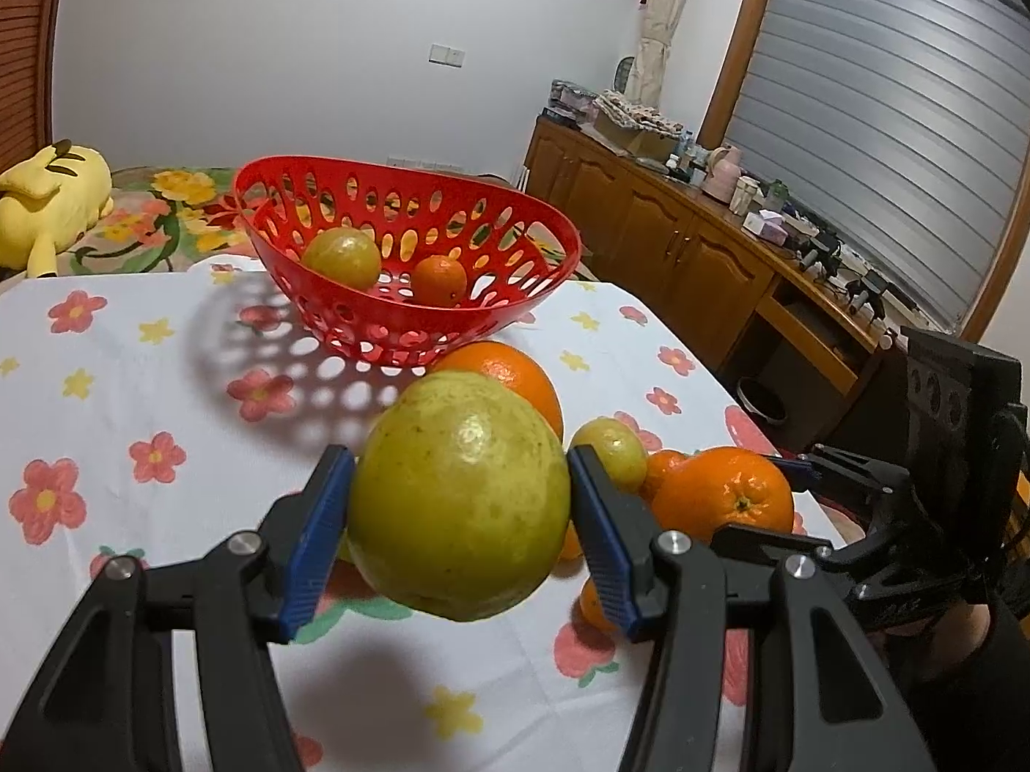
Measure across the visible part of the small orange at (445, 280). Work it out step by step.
Actual size ≈ 4.7 cm
Opposite edges: (410, 280), (468, 280)
Apparent size = 468 − 410 = 58 px
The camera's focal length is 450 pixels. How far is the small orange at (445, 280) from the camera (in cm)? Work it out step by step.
Depth = focal length × actual size ÷ apparent size = 450 × 4.7 ÷ 58 = 36.5 cm
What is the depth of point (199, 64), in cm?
143.3
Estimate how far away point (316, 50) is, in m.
1.618
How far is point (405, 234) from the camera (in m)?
0.421
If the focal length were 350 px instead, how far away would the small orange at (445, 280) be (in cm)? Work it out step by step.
Depth = focal length × actual size ÷ apparent size = 350 × 4.7 ÷ 58 = 28.4 cm
